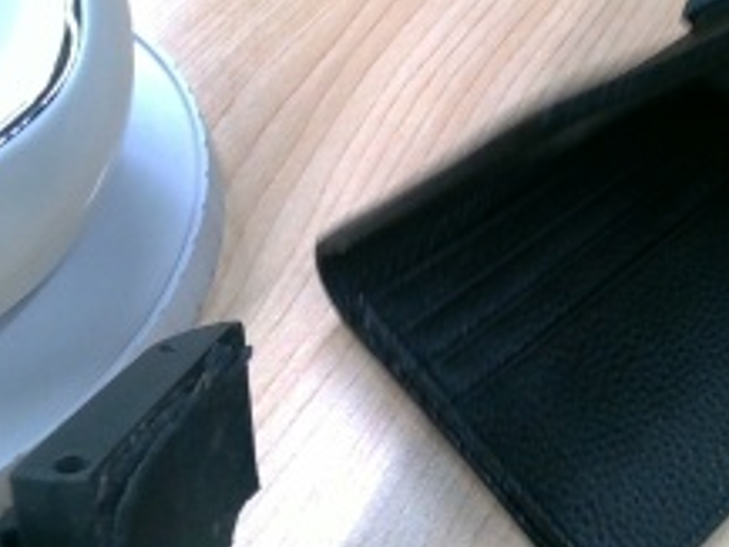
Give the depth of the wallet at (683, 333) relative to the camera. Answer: The wallet at (683, 333) appears at a camera distance of 6.5 inches.
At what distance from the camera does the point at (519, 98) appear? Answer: The depth of the point at (519, 98) is 8.6 inches.
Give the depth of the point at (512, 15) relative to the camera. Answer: As far as I can tell, the point at (512, 15) is 9.4 inches from the camera.
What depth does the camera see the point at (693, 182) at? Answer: From where the picture was taken, the point at (693, 182) is about 7.3 inches away.
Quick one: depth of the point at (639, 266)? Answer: The z-distance from the camera to the point at (639, 266) is 6.8 inches.
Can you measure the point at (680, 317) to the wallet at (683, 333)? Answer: Taking depth into account, the point at (680, 317) and the wallet at (683, 333) are 0.2 inches apart.
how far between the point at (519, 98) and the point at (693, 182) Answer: The Euclidean distance from the point at (519, 98) to the point at (693, 182) measures 2.3 inches.
